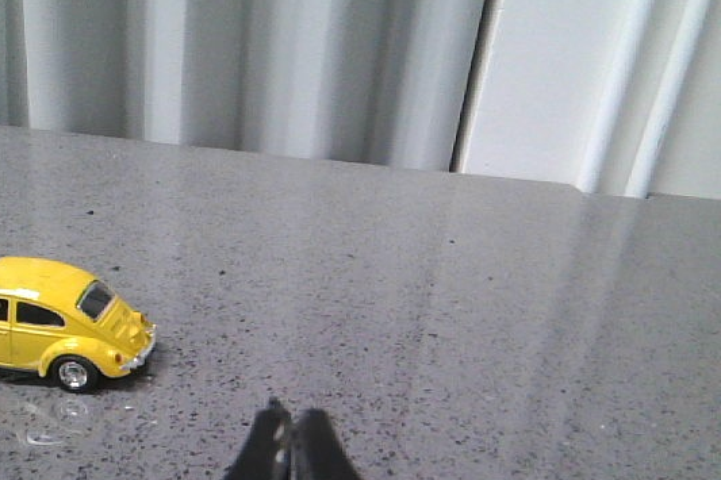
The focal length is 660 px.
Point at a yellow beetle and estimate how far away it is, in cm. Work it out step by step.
Location: (37, 315)
Edge pixels: (10, 366), (25, 259)
Span in pixels = sqrt((25 - 10)^2 + (366 - 259)^2) = 108 px
Physical span: about 4.5 cm
Depth = focal length * physical span / span in pixels = 660 * 4.5 / 108 = 27.5 cm
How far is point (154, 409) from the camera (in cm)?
26.3
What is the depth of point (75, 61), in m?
0.627
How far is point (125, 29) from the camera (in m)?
0.629
